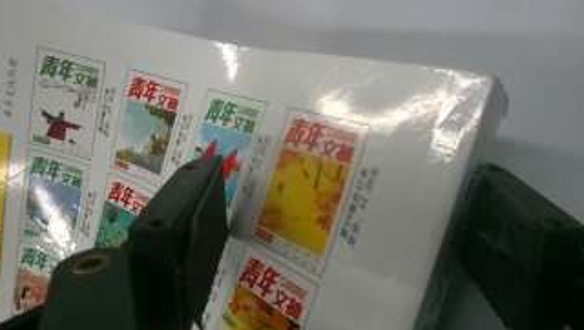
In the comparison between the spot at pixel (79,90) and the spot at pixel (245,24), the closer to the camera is the spot at pixel (79,90).
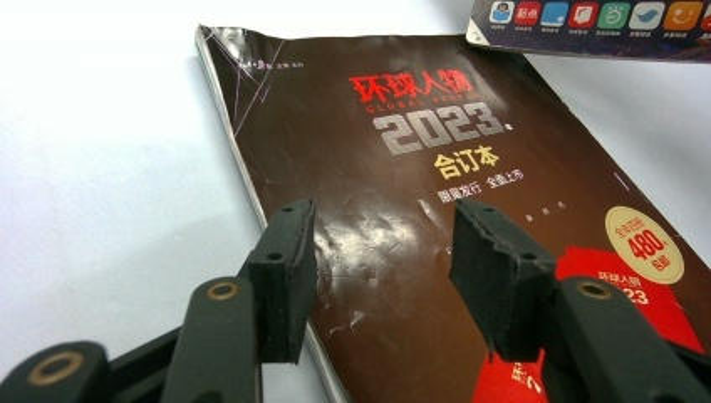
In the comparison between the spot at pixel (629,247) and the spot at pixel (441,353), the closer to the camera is the spot at pixel (441,353).
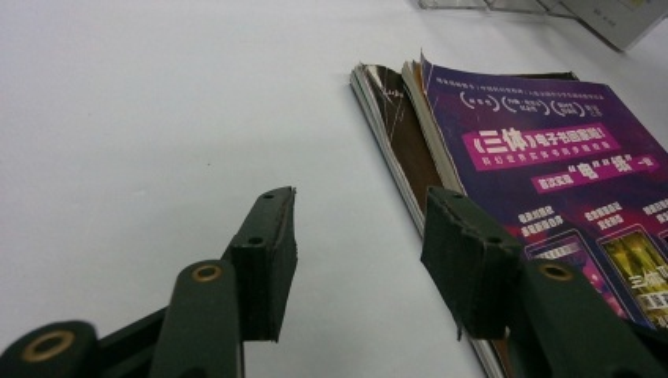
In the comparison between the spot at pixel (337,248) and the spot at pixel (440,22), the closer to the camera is the spot at pixel (337,248).
